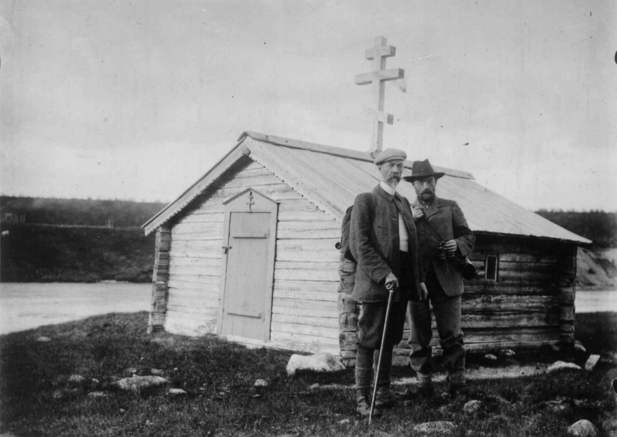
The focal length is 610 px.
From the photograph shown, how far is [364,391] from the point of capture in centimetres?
543

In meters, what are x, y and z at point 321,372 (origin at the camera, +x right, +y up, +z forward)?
(0.16, -1.89, 7.43)

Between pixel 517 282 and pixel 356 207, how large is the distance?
6.30m

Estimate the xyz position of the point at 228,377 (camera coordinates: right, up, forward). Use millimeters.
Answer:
(-970, -1921, 7352)

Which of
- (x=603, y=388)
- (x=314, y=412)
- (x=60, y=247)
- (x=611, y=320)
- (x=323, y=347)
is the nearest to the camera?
(x=314, y=412)

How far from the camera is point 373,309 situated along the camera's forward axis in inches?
212

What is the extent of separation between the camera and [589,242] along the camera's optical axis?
11391mm

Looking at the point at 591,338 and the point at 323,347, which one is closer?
the point at 323,347

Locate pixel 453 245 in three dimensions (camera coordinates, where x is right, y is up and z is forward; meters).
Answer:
(1.43, -0.26, 5.97)

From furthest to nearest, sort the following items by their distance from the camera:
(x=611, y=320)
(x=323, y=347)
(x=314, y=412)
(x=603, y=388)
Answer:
(x=611, y=320) > (x=323, y=347) > (x=603, y=388) > (x=314, y=412)

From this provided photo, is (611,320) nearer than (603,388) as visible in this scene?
No

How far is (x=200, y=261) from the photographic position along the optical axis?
11.3 meters

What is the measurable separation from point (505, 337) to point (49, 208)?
2215 centimetres

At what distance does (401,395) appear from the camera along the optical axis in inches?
239

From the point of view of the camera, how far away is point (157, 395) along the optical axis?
20.5ft

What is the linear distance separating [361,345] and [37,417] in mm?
2992

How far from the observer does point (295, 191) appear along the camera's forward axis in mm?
9234

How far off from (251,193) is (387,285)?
18.2 feet

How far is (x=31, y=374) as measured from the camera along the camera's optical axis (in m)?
7.44

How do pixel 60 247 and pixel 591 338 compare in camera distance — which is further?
pixel 60 247

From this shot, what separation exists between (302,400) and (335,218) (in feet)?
9.66

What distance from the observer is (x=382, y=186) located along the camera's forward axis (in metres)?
5.58

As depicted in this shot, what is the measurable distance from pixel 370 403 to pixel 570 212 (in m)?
27.3
